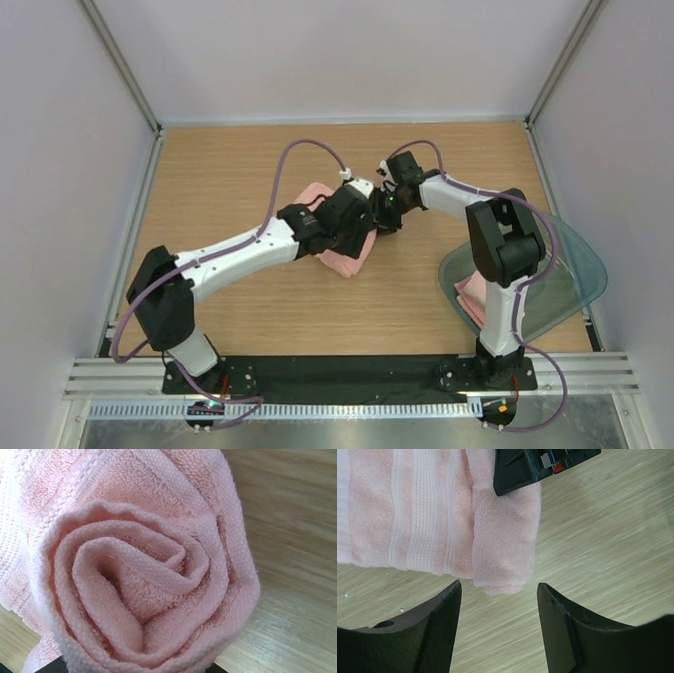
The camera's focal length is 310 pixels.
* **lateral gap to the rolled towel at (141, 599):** 0.3 centimeters right
